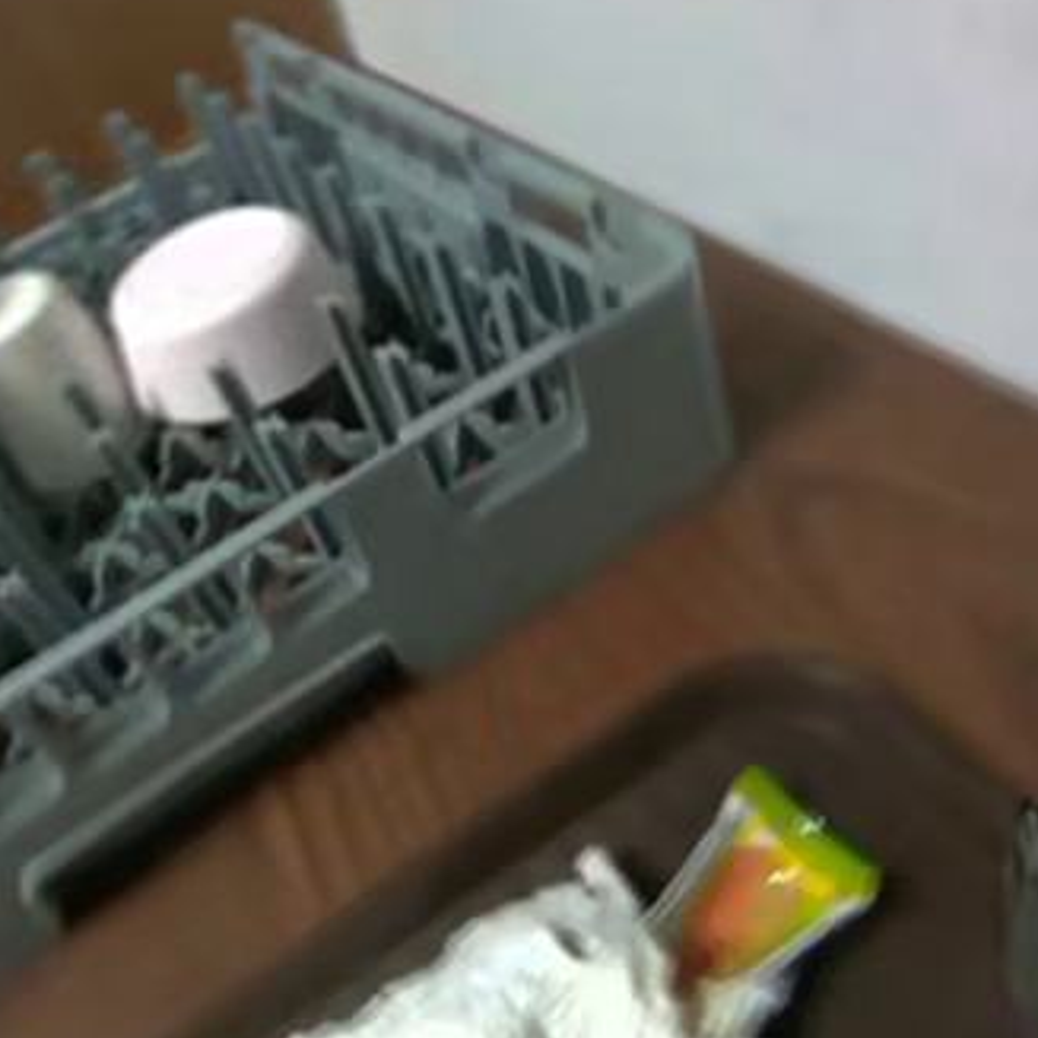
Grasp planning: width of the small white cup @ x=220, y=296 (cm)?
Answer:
10.7 cm.
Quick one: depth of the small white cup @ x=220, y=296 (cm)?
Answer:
44.5 cm.
